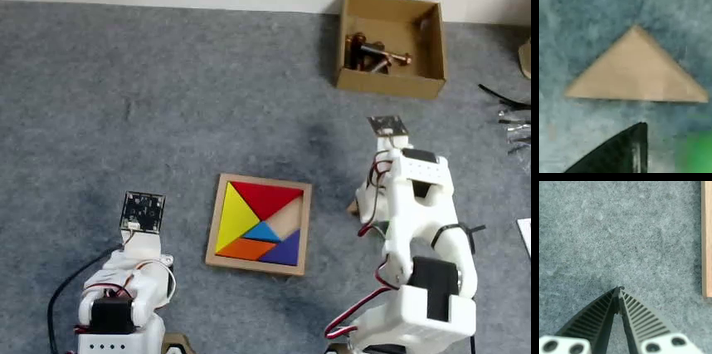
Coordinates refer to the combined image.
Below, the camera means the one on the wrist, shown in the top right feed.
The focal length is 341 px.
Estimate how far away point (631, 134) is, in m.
0.111
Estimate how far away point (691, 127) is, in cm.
12.6
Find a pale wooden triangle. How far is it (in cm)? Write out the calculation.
Pixel: (637, 74)
Endpoints: (636, 100), (639, 27)
Apparent size = √((639 − 636)² + (100 − 27)²) = 73 px
True size ≈ 2.4 cm
Depth = focal length × true size ÷ apparent size = 341 × 2.4 ÷ 73 = 11.2 cm
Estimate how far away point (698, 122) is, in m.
0.125
